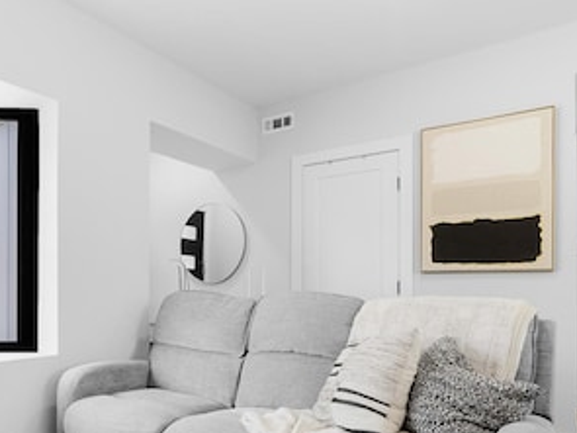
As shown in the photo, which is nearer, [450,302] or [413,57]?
[450,302]

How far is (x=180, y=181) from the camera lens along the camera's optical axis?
4883mm

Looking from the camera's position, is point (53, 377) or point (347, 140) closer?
point (53, 377)

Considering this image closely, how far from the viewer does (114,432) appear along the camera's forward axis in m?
2.06

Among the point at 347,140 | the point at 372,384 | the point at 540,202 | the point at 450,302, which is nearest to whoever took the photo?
the point at 372,384

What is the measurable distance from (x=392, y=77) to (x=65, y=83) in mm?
2317

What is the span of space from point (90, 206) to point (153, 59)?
1.15m

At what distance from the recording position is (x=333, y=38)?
3487 millimetres

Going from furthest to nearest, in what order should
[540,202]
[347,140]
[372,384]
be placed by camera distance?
1. [347,140]
2. [540,202]
3. [372,384]

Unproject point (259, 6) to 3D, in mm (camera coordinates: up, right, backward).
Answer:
(1117, -198, -3039)

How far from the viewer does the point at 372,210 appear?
3989 mm

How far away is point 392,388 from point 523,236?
6.45 feet

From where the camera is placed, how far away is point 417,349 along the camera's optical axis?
78.9 inches

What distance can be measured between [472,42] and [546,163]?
874mm

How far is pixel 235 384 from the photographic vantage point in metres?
2.56

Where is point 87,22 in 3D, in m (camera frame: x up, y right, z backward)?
(1.08, -1.15, -2.92)

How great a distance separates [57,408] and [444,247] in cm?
262

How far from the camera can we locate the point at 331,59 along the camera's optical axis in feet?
12.4

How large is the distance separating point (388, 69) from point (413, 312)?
2.23m

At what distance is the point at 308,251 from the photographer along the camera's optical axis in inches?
166

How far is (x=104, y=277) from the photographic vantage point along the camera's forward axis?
2.84m

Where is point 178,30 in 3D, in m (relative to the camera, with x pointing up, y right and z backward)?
(1.09, -0.68, -3.20)

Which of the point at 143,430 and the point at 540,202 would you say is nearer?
the point at 143,430
